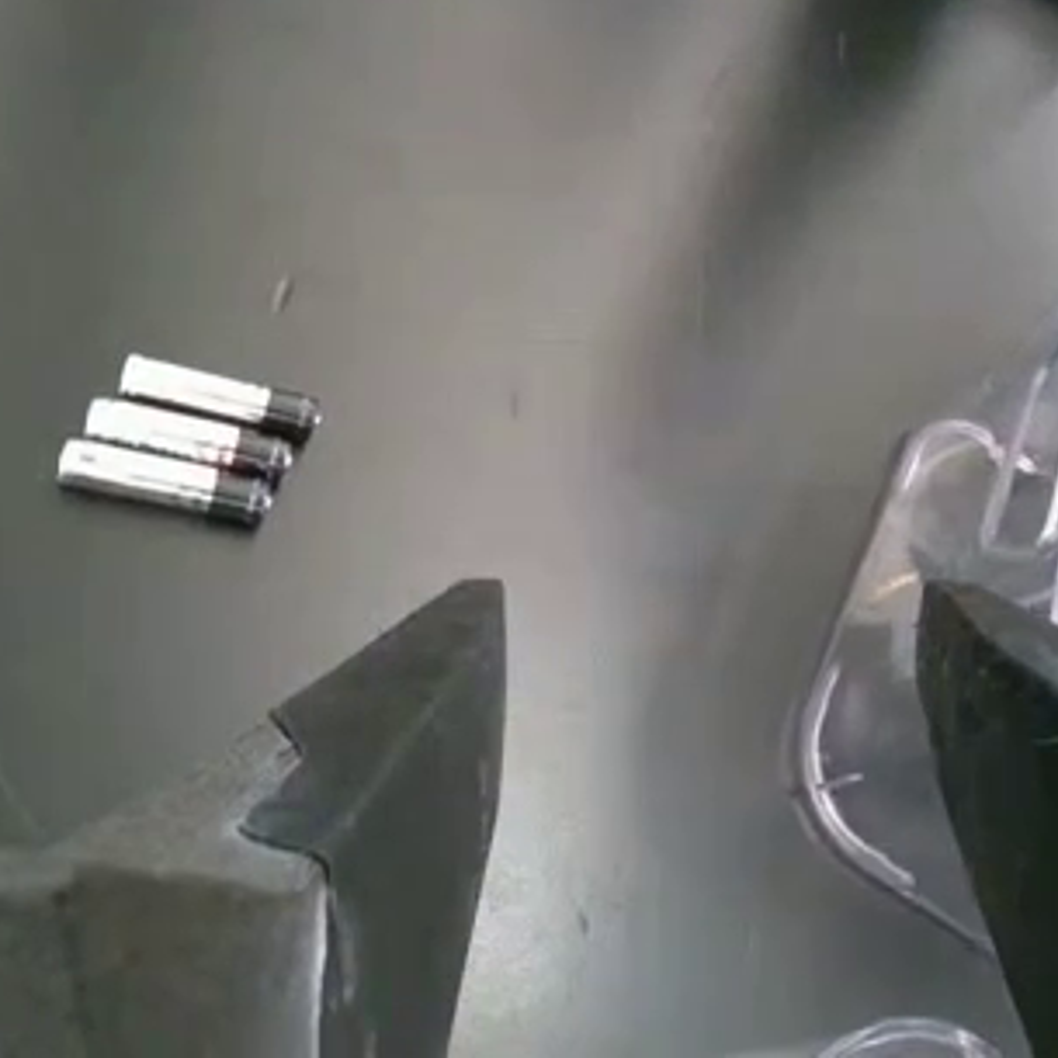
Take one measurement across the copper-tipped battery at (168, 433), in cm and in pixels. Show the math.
Real span: about 4.5 cm
Opposite edges: (86, 414), (289, 461)
Span in the image = sqrt((289 - 86)^2 + (461 - 414)^2) = 208 px
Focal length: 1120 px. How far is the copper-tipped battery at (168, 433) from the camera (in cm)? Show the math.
Distance = focal length * real span / span in the image = 1120 * 4.5 / 208 = 24.2 cm
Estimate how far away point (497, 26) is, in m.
0.35
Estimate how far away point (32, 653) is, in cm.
22.9
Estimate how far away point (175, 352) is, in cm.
26.8
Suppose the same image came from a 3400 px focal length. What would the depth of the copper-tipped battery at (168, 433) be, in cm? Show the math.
Distance = focal length * real span / span in the image = 3400 * 4.5 / 208 = 73.6 cm
